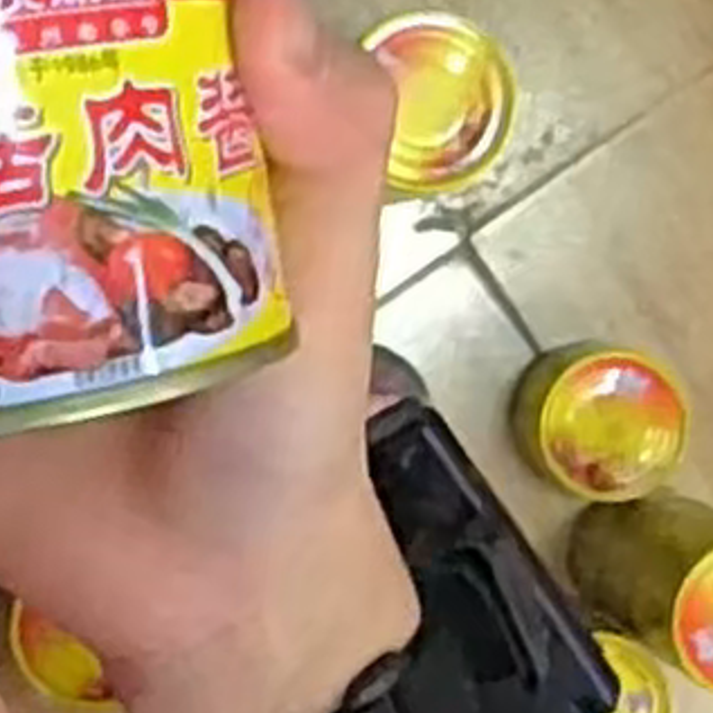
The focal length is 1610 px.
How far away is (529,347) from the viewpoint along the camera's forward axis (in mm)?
808

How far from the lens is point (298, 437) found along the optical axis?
0.23 meters

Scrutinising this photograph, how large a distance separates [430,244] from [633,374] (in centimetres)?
11.7

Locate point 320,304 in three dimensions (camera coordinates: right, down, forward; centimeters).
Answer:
(-0.5, -0.7, 22.0)

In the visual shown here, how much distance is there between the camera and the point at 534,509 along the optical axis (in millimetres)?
809

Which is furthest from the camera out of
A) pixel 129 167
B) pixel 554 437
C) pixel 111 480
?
pixel 554 437

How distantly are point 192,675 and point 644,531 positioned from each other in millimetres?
537

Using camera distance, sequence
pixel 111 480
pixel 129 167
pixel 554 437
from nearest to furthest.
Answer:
pixel 129 167 < pixel 111 480 < pixel 554 437

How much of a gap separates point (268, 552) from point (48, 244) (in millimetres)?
90

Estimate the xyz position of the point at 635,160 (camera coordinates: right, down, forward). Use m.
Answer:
(0.138, -0.097, 0.820)

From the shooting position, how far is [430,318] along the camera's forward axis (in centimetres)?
80.1

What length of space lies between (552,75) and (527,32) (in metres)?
0.02

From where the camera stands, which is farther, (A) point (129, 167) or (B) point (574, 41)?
(B) point (574, 41)

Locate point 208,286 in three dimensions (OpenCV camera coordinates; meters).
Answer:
(-0.017, -0.008, 0.180)

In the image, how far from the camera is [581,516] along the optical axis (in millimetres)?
810

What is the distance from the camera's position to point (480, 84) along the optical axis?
657mm

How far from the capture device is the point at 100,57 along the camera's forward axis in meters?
0.17

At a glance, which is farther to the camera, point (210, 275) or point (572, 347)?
point (572, 347)

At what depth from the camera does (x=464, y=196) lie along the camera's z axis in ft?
2.63

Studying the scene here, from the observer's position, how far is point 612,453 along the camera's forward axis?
2.542 feet

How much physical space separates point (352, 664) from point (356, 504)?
2.9 centimetres

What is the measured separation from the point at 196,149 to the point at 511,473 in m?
0.64
